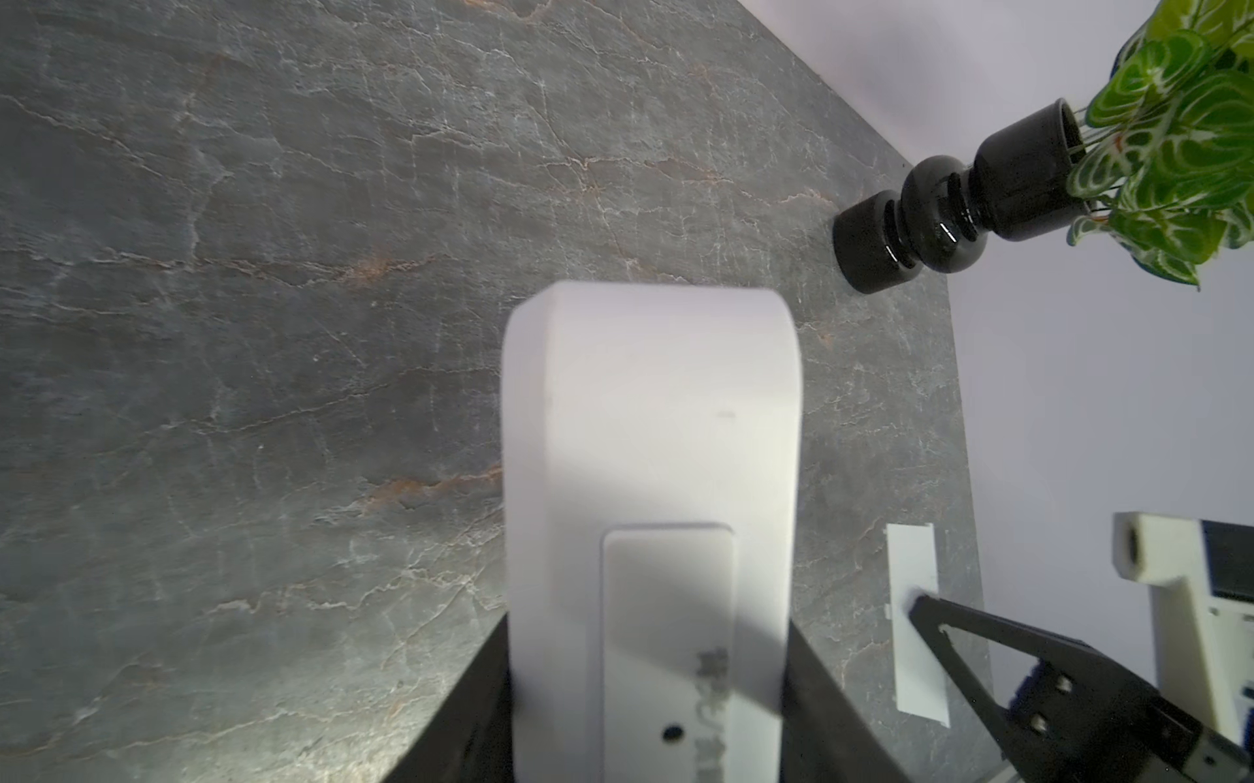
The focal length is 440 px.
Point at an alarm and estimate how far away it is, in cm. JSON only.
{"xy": [652, 406], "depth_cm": 5.7}
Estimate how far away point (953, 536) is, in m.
0.516
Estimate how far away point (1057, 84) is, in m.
0.543
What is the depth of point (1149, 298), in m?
0.498
